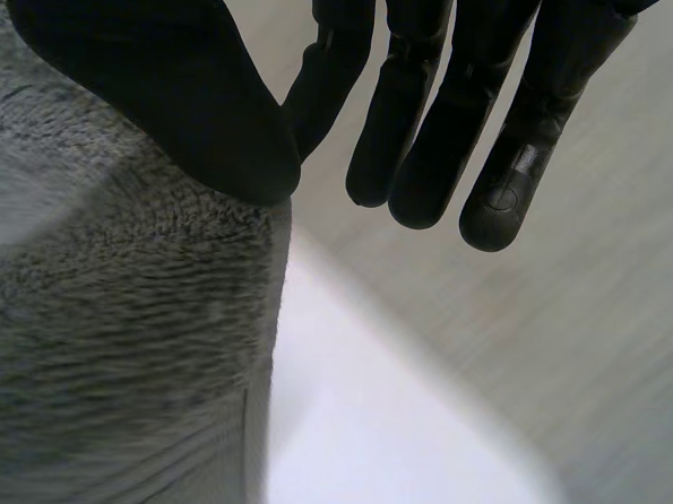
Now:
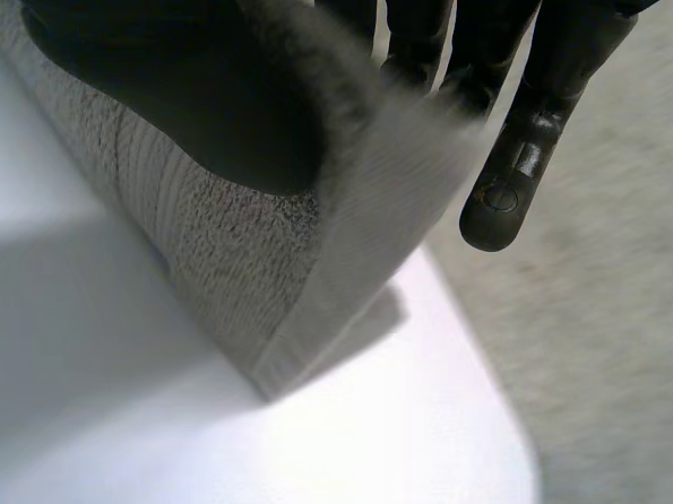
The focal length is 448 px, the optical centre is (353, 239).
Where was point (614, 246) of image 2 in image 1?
[529, 283]
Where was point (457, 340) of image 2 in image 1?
[426, 413]
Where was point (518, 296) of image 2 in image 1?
[466, 352]
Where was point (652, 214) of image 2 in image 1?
[548, 247]
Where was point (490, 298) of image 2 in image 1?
[442, 362]
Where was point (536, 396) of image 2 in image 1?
[515, 436]
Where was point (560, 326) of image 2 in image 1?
[511, 366]
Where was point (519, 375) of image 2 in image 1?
[493, 423]
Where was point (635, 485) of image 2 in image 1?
[627, 488]
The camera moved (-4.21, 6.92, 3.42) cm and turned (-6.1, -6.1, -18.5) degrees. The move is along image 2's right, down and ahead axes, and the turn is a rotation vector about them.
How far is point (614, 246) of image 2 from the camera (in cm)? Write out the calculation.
In image 1: (529, 283)
Lens distortion: small
With the camera's turn undone = (529, 283) rotated by (6.1, 6.1, 18.5) degrees = (567, 300)
Disparity in y = 300 - 246 = 54 px
Pixels from centre = 300 - 239 = 61 px
Depth = (focal length · move down - pixels from centre · move ahead) / disparity = (448 · 6.92 - 61 · 3.42) / 54 = (3100.16 - 208.62) / 54 = 2891.54 / 54 = 53.5 cm
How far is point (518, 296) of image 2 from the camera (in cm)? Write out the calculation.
In image 1: (466, 352)
Lens distortion: small
With the camera's turn undone = (466, 352) rotated by (6.1, 6.1, 18.5) degrees = (479, 343)
Disparity in y = 343 - 296 = 47 px
Pixels from centre = 343 - 239 = 104 px
Depth = (focal length · move down - pixels from centre · move ahead) / disparity = (448 · 6.92 - 104 · 3.42) / 47 = (3100.16 - 355.68) / 47 = 2744.48 / 47 = 58.4 cm
